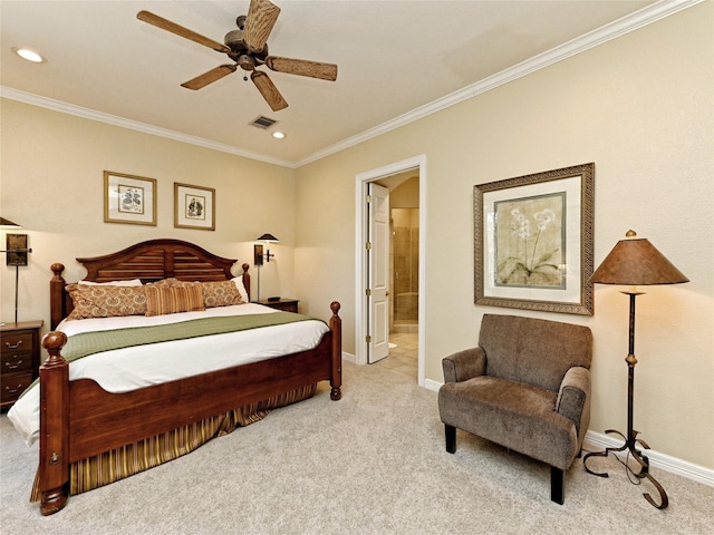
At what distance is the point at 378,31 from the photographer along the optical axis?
91.7 inches

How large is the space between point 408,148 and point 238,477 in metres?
3.31

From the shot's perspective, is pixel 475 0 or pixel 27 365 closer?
pixel 475 0

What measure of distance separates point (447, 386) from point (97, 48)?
358cm

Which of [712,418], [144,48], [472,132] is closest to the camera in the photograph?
[712,418]

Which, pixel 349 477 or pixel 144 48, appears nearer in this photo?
pixel 349 477

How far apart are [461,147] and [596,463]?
2.68m

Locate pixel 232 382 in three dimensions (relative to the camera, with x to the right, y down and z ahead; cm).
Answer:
(-93, 86, 248)

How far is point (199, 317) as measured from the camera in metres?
3.19

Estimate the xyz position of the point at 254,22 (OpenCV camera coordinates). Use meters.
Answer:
(-0.55, -1.31, 1.77)

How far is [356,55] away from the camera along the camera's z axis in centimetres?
258

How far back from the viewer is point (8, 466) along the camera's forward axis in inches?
82.1

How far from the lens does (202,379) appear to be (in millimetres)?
2324

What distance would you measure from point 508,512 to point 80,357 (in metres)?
2.51

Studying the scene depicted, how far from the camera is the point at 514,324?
255 centimetres

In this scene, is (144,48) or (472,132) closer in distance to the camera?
(144,48)

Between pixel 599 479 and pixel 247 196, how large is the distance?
187 inches

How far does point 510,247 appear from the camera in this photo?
282 cm

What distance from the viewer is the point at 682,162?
6.73ft

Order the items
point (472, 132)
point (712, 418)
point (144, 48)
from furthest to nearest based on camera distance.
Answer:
1. point (472, 132)
2. point (144, 48)
3. point (712, 418)

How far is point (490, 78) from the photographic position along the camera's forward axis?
289cm

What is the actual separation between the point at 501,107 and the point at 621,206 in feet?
4.20

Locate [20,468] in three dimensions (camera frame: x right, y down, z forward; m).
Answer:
(-2.10, 1.26, 2.07)
